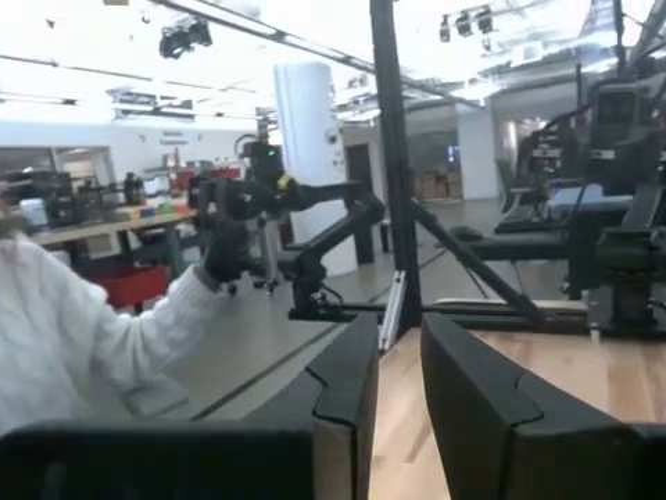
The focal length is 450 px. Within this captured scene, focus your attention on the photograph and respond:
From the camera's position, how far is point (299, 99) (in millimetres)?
4212

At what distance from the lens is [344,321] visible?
906 mm

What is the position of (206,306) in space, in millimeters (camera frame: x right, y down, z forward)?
(-187, 83, 677)

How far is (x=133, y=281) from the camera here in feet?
11.017

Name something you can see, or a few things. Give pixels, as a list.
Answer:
- white sweater (50, 346)

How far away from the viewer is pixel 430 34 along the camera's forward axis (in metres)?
4.560

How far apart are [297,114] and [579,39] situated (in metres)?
2.828

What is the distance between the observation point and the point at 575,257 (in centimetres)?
111.4

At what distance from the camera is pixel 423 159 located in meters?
4.726

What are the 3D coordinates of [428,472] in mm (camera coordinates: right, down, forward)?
(92, 216, 430)

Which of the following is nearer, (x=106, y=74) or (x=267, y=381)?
(x=267, y=381)

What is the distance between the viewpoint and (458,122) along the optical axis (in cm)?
459.4

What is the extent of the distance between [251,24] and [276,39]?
0.369 metres

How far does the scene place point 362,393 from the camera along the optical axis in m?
0.067

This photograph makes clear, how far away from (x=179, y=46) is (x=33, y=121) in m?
1.560

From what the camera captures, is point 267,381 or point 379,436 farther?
point 267,381

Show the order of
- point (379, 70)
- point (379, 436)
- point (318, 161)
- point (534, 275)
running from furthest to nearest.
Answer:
point (318, 161)
point (534, 275)
point (379, 70)
point (379, 436)

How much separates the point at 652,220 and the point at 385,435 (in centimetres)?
48.8
